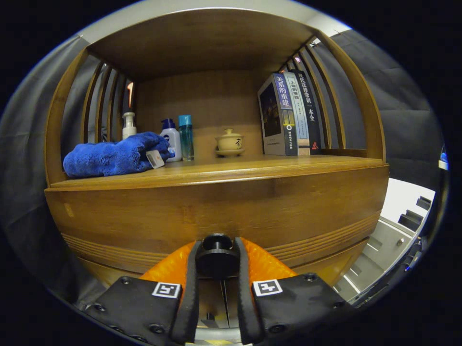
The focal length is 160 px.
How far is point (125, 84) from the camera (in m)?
0.366
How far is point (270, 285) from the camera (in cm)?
6.3
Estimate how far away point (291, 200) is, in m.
0.144
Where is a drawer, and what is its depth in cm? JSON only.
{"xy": [214, 216], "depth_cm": 14.4}
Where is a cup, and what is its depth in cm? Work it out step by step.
Location: (229, 142)
Edge pixels: (216, 142), (243, 142)
Size in pixels = 243 − 216 = 27 px
Actual size ≈ 7.5 cm
Depth = focal length × actual size / size in pixels = 160 × 7.5 / 27 = 44.4 cm
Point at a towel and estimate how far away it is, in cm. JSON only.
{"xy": [116, 156], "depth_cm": 18.2}
